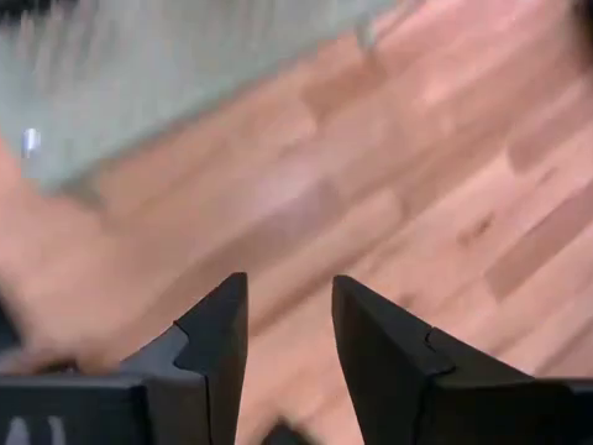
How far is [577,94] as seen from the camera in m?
0.494

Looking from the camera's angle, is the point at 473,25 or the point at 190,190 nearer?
the point at 190,190

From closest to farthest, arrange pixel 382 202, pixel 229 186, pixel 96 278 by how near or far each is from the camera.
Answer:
pixel 96 278 → pixel 229 186 → pixel 382 202

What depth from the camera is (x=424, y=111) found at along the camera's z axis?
0.425 meters

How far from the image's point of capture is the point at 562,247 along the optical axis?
1.569 ft

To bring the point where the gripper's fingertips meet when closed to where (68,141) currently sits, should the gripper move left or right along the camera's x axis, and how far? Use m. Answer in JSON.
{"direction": "left", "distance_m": 0.115}

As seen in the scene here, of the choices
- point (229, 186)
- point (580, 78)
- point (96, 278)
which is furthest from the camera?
point (580, 78)

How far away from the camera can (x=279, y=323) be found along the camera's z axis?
367 mm

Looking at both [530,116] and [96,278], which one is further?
[530,116]

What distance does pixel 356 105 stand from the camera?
0.399 m

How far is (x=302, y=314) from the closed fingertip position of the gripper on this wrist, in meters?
0.272

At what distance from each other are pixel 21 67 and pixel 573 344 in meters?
0.578

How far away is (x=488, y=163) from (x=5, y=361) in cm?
49.1

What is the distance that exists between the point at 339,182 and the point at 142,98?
22.4 centimetres

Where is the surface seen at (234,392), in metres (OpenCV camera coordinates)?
(-0.013, 0.035, 0.082)

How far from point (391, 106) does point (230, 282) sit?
14.13 inches

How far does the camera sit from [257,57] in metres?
0.225

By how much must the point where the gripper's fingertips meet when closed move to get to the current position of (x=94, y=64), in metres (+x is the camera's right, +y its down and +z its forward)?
(-0.104, -0.101, 0.087)

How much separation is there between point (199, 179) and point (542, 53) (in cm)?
41.7

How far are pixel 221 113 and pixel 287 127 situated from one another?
2.45 inches

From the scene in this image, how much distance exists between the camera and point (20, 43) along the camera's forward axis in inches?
7.29

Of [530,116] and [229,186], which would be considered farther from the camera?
[530,116]

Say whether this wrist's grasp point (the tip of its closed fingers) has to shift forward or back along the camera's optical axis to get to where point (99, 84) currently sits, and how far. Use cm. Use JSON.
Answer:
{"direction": "forward", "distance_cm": 8.7}

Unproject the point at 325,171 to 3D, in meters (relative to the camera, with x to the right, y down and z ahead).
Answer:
(0.027, -0.049, 0.386)

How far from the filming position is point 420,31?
426 millimetres

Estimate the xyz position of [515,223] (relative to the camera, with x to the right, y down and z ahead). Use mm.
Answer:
(238, 1, 458)

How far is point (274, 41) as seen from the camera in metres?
0.229
